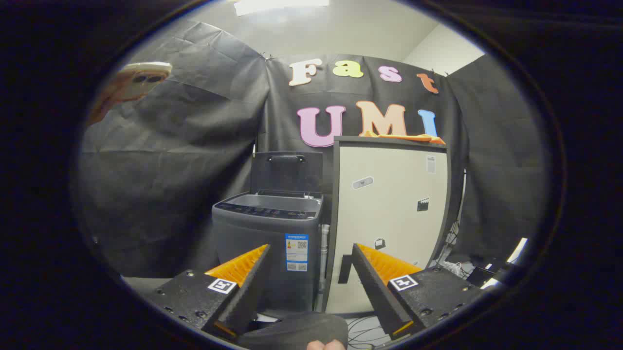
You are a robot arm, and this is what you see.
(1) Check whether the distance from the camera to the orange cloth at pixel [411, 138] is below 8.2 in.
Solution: No.
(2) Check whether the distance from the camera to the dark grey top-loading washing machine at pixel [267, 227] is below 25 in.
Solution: Yes.
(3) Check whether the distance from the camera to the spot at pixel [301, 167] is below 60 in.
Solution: Yes.
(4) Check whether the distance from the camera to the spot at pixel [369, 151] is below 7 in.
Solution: No.
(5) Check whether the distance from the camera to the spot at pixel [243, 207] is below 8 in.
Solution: No.
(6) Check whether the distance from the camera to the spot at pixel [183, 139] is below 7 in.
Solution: No.
